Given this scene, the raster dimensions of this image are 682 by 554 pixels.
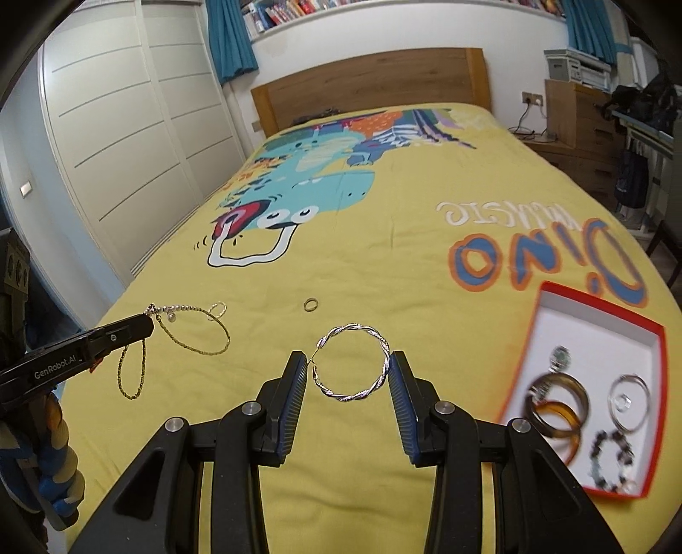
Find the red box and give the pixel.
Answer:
[601,306]

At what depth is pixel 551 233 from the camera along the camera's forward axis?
1.083ft

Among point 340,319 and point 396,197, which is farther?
point 396,197

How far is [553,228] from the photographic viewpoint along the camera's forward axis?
13.32 inches

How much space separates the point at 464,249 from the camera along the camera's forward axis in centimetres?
35.7

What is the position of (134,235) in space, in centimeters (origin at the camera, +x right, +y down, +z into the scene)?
(-101.9, -26.4, 93.3)

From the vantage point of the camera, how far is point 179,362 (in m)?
0.338

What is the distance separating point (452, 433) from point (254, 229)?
23.39 inches

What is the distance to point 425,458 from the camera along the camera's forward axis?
6.3 cm

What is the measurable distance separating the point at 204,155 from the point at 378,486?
1.821m

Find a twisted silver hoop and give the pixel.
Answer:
(341, 395)

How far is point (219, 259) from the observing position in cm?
52.3

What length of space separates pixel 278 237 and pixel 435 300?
1.116ft

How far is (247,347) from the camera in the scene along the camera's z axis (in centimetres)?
32.6

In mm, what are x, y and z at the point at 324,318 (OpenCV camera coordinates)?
(-29, 35, 329)

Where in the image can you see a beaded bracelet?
[597, 448]

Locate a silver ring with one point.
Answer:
(611, 400)

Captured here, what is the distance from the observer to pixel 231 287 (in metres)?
0.434

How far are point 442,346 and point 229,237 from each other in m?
0.546

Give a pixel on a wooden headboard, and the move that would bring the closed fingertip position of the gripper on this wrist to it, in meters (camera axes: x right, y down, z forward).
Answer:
(371, 81), offset (0.146, -1.323, 1.100)

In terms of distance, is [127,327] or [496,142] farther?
[496,142]

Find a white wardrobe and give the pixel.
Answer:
[107, 149]

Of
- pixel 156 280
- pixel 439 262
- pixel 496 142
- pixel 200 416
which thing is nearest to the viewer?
pixel 200 416
